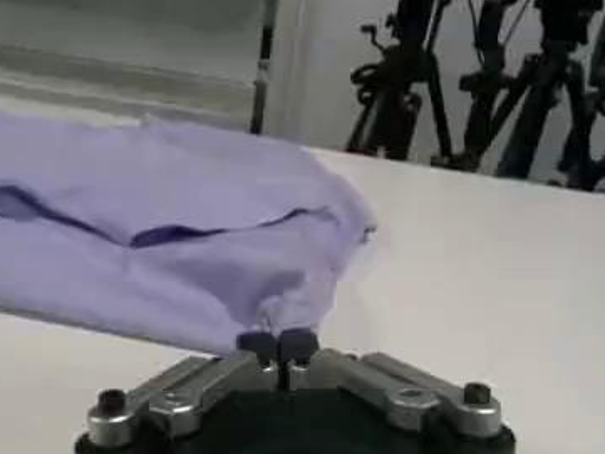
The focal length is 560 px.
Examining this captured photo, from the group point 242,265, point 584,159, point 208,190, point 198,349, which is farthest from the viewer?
point 584,159

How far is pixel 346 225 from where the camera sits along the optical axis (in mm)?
364

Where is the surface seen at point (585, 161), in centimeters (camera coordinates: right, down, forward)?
(57.9, -13.4, 117.9)

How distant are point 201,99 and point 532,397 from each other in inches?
37.73

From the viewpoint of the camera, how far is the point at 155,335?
23.2 centimetres

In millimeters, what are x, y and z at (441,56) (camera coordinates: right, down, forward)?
(342, -424, 1403)

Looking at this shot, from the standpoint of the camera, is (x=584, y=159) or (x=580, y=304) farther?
(x=584, y=159)

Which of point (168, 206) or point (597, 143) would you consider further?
point (597, 143)

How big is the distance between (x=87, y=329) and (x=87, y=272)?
0.140ft

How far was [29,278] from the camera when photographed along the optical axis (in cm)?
25.2

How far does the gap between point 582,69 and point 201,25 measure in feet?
2.605

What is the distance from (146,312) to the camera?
0.796ft

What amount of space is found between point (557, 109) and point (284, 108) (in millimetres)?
660

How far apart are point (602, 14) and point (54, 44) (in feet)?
3.947

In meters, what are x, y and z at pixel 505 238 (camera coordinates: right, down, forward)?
(0.145, 0.008, 0.411)

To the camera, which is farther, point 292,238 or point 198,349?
point 292,238

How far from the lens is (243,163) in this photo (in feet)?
1.510

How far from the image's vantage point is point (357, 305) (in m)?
0.282

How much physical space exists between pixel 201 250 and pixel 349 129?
118.9 centimetres

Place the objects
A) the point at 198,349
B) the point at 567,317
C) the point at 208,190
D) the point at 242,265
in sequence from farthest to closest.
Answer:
the point at 208,190, the point at 567,317, the point at 242,265, the point at 198,349

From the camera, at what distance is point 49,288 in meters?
0.248

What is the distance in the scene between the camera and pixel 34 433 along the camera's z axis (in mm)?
170

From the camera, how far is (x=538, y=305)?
0.316 meters
